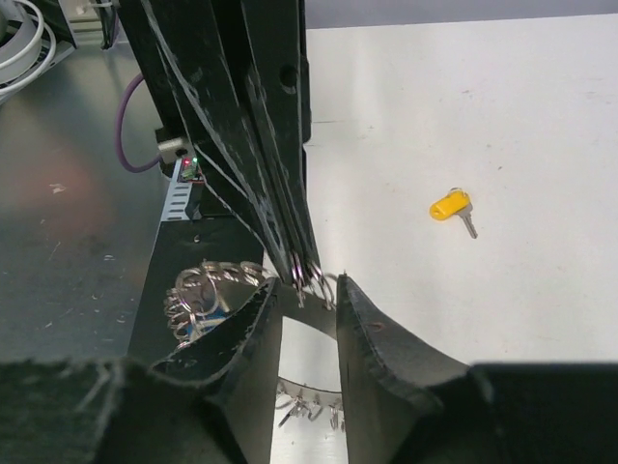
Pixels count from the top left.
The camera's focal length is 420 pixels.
Is the spot at pixel x=442, y=429 in excess of 20 millimetres from the lens?
[1] Yes [2] No

1

Is the grey metal shelf near x=17, y=222 in excess of 400 millimetres from the lens?
[1] Yes [2] No

1

Is the spot at pixel x=251, y=160 in excess of 200 millimetres from the lens?
[1] Yes [2] No

2

